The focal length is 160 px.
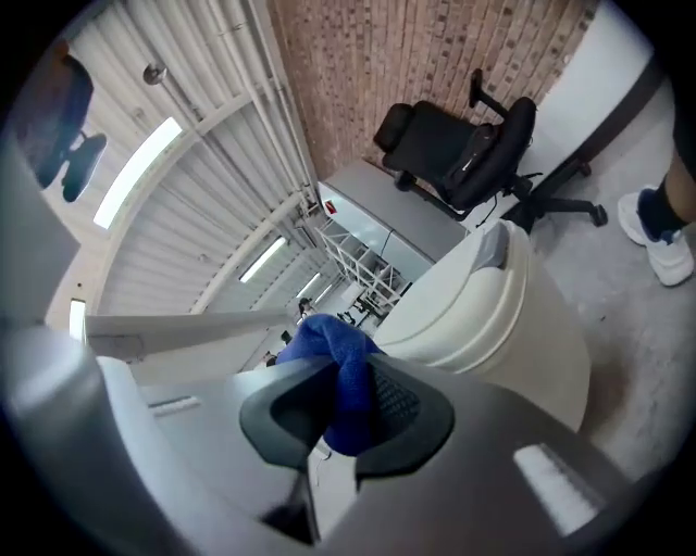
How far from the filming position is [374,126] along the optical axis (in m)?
1.105

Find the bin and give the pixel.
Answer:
(491, 316)

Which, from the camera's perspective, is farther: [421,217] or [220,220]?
[220,220]

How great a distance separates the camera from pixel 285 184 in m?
2.578

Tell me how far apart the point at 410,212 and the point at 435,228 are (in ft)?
0.814

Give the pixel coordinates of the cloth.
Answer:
[333, 353]

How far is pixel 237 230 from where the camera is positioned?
7.973 ft

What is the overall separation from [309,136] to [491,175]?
7.498 feet

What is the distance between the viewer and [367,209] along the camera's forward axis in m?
1.297

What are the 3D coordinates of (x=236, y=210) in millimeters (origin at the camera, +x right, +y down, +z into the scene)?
(-1808, -1001, 2166)

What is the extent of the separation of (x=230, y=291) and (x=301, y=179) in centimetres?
280.3

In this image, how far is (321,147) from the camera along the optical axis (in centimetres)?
181.5

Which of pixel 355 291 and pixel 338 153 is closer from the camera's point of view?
pixel 338 153

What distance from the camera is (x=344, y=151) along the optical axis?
5.309ft

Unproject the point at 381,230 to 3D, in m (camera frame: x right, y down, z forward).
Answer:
(0.237, -0.353, 1.305)

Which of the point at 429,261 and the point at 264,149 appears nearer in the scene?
the point at 429,261

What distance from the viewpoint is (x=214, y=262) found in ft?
7.861

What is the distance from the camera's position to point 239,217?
2308mm

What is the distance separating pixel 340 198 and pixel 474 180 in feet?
3.670
